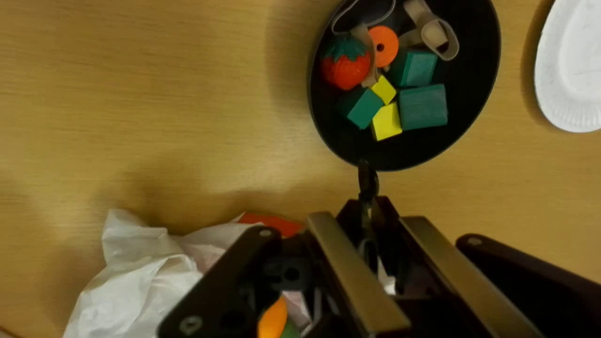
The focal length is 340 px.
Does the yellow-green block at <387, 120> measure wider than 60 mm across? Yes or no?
No
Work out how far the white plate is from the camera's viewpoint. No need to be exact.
About 381 mm.
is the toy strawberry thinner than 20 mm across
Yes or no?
No
